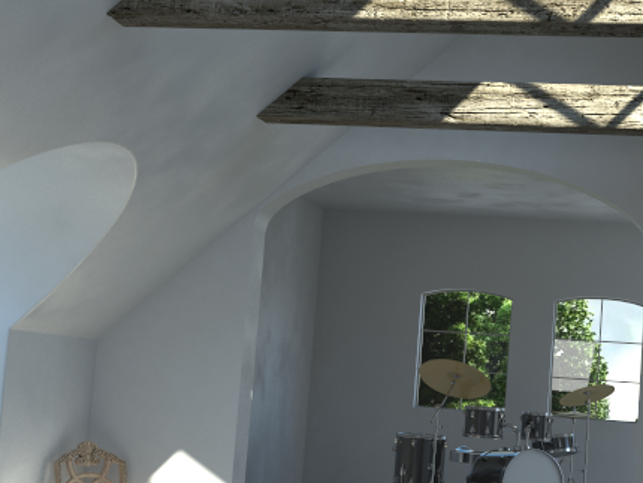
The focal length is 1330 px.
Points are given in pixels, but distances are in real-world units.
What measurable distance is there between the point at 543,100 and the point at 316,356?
23.7ft

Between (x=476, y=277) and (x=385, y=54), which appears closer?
(x=385, y=54)

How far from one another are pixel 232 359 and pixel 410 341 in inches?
204

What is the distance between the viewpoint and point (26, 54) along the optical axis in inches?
219

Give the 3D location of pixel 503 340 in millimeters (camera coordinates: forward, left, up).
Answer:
(13552, -1873, -1018)

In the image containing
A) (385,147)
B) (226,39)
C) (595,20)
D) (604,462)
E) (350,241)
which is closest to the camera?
(595,20)

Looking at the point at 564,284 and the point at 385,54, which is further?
the point at 564,284

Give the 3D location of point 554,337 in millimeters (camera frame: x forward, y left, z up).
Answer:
(13397, -2377, -979)

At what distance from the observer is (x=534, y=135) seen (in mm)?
8395

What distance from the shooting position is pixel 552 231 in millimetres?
13441

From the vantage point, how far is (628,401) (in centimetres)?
1313

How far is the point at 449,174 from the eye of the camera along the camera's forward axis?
438 inches

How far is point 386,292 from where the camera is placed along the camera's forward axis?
13832 millimetres

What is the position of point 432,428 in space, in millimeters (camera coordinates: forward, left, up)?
(13528, -1143, -1920)

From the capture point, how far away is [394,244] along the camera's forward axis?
13.9 metres

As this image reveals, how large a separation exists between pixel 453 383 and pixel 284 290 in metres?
2.54

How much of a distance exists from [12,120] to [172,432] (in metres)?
3.40

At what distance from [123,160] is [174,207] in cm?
90

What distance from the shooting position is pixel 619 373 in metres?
13.2

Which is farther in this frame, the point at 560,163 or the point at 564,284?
the point at 564,284

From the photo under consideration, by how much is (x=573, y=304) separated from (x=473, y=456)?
238cm

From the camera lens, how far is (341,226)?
14052 mm

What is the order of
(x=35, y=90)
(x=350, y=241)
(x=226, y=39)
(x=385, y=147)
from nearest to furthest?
(x=35, y=90)
(x=226, y=39)
(x=385, y=147)
(x=350, y=241)
